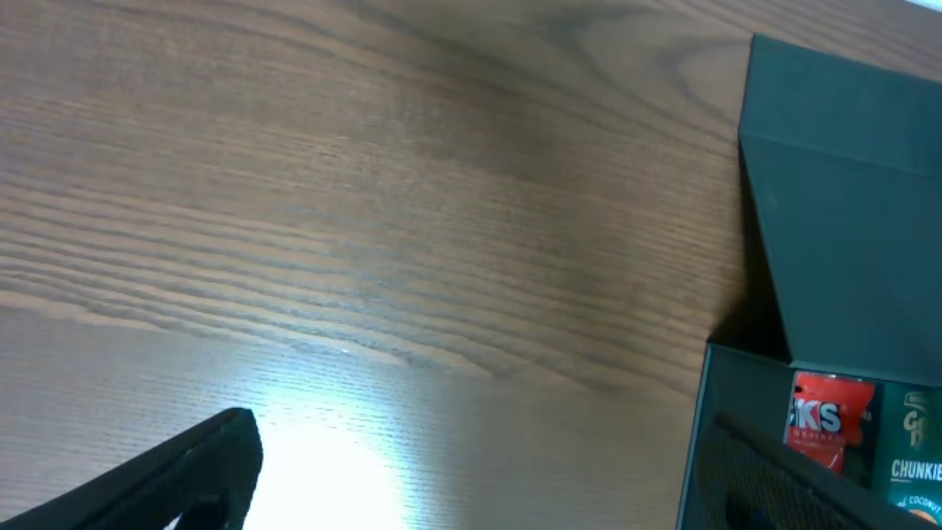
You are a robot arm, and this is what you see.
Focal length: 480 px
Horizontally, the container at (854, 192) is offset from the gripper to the right.
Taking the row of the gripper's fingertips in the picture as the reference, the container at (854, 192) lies above it.
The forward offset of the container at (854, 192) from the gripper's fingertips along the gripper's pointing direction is 28.6 centimeters.
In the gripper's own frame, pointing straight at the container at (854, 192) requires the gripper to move down.
